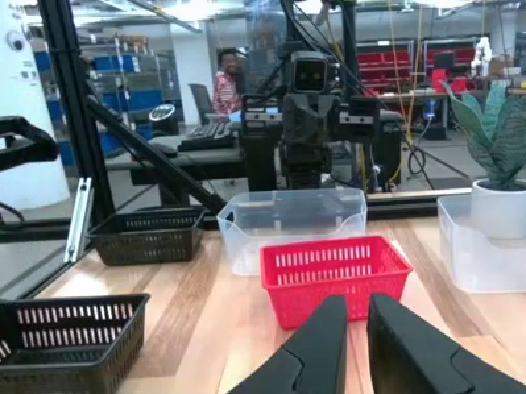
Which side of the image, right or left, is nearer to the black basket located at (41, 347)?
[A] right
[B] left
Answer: [B]
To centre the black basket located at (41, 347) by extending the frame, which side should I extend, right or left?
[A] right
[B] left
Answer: [B]
